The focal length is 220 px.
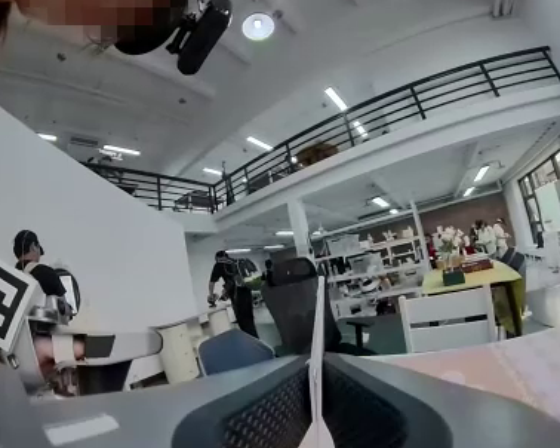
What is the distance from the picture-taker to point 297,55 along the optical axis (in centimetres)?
444.1

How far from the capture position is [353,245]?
146.09 inches

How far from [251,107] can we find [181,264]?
4180mm

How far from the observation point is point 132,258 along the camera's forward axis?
270.4 centimetres

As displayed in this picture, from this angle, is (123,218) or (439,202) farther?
(439,202)

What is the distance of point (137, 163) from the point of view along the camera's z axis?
25.072 feet

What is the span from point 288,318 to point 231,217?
403.8 cm

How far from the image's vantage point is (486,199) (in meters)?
4.89

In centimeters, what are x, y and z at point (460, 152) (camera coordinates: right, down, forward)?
(313.7, -138.2, 314.6)

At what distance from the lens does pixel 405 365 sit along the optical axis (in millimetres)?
476

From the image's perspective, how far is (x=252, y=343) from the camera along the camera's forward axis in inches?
43.83

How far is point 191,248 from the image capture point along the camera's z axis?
608.5 centimetres

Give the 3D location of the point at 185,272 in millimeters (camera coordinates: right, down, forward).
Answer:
(-1417, 693, 3249)

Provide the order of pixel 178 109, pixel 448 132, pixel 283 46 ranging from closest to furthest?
pixel 448 132, pixel 283 46, pixel 178 109

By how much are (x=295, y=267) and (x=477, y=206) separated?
669.3cm

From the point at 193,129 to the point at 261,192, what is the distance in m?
3.69

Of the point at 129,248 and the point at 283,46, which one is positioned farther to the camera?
the point at 283,46
